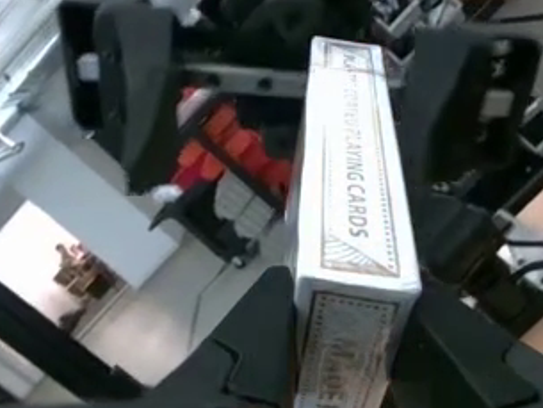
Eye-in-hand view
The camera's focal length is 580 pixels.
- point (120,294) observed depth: 15.8 feet
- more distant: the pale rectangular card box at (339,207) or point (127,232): point (127,232)
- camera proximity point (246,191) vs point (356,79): point (356,79)
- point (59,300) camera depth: 15.5 feet
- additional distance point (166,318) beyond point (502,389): 16.4 feet
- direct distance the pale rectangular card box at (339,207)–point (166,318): 16.8 feet
